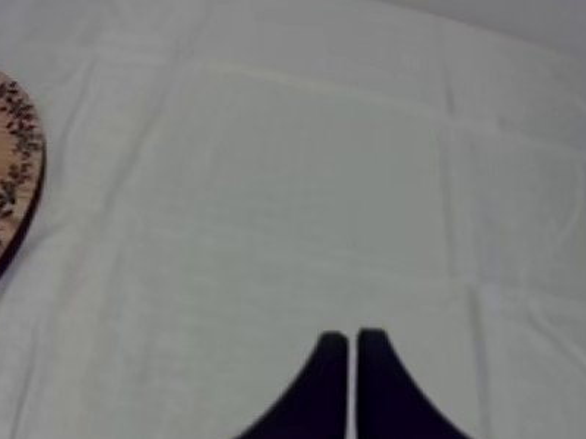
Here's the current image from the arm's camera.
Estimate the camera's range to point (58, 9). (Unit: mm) 522 millimeters
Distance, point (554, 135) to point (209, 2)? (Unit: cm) 36.2 centimeters
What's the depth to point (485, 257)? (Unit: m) 0.360 meters
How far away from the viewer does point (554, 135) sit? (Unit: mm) 473 millimeters
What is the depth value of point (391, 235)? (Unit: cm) 36.6 centimeters
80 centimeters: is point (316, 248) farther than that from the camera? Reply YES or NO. NO
